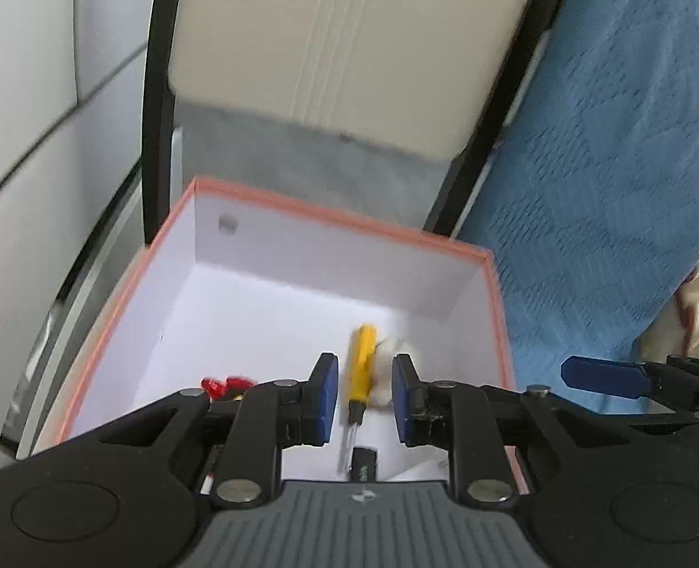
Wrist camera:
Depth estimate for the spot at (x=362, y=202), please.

51.9 inches

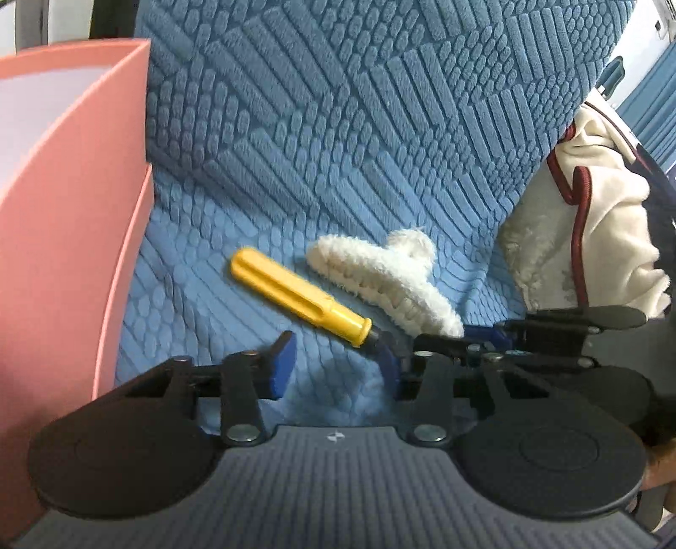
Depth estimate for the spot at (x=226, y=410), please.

2.7 inches

